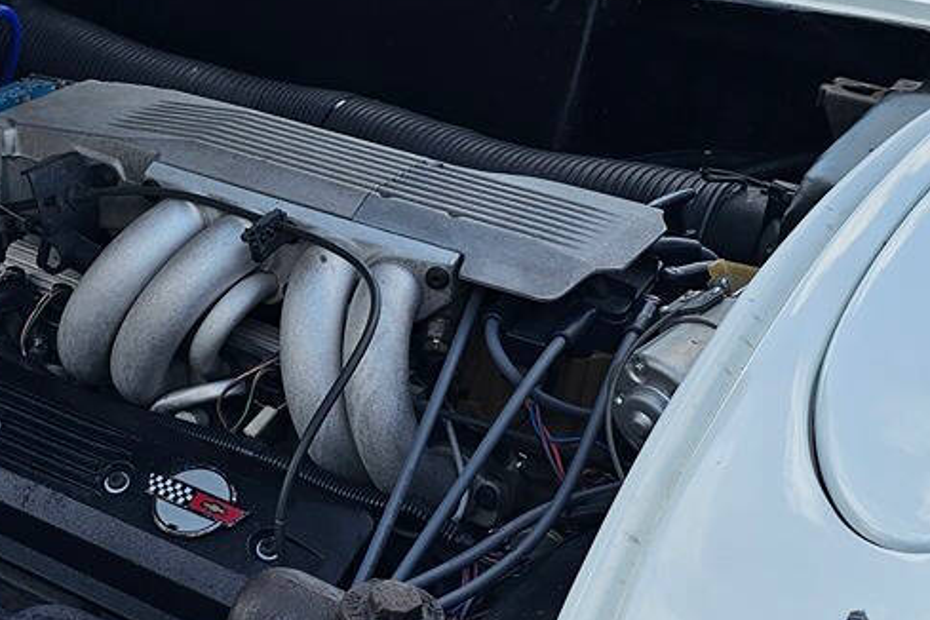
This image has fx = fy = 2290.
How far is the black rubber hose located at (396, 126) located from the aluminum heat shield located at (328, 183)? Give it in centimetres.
They're about 23.9 cm apart.
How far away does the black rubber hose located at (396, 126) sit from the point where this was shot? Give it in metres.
Looks like 1.777 m.
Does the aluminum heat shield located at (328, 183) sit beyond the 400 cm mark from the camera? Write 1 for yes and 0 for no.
0
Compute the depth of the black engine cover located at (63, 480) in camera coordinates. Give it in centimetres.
Looks like 149.0 cm.
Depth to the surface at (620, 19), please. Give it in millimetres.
Somewhere near 1871 mm.
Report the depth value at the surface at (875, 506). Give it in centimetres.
111.9 cm or so.
